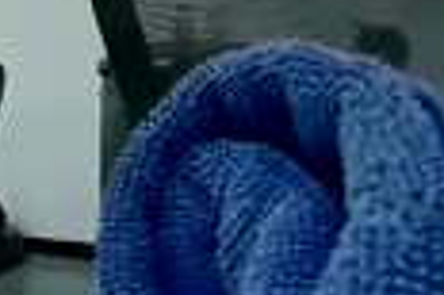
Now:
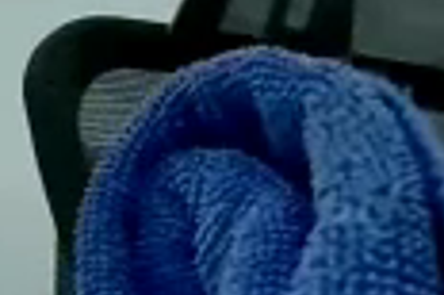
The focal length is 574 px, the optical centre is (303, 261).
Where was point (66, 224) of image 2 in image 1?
[115, 43]
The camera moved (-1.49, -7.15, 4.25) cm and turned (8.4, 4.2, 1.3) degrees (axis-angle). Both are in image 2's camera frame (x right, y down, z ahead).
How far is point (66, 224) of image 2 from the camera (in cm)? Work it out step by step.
Same point in image 1: (115, 43)
Lens distortion: too large to triangulate
Depth by eye ≈ 35.3 cm
